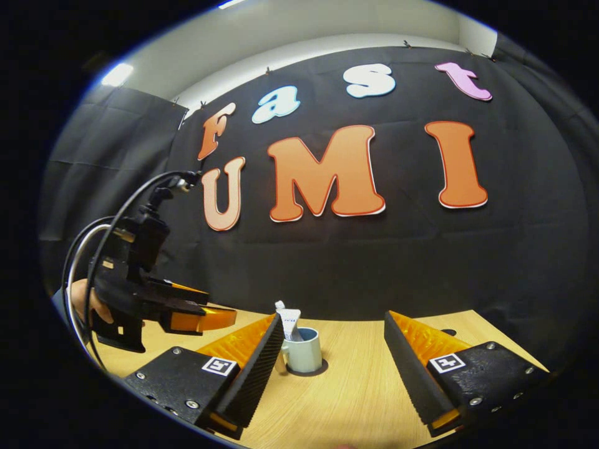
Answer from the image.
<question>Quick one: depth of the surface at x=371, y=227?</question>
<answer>0.513 metres</answer>
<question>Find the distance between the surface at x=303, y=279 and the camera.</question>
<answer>0.611 metres</answer>
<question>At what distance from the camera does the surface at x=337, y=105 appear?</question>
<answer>0.550 metres</answer>
